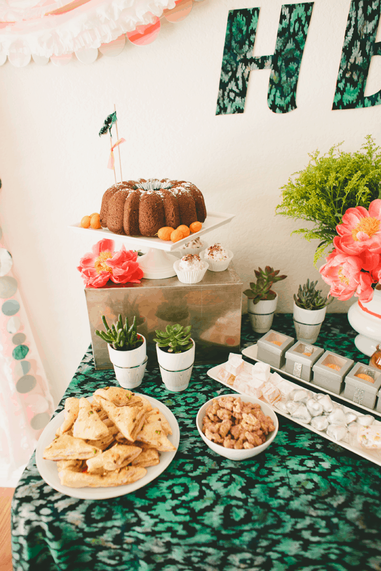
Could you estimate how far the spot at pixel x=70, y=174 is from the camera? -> 116.5 cm
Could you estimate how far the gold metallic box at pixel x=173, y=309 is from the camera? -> 96.4 cm
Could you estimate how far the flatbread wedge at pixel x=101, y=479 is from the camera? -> 68.9 cm
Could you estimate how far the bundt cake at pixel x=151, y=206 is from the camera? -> 89.4 cm
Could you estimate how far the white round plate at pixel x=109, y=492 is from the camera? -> 68.5 cm
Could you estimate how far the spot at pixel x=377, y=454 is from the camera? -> 74.8 cm
